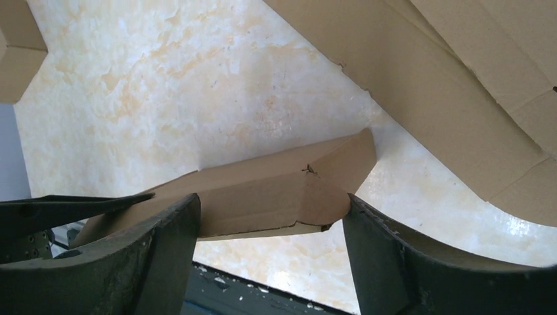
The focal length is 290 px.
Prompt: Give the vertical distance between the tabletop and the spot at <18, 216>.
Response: 19.2 centimeters.

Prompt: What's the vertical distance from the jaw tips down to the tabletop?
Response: 12.7 centimeters.

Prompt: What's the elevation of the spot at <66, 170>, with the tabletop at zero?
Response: 0.0 centimeters.

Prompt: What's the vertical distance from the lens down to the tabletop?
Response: 25.0 centimeters.

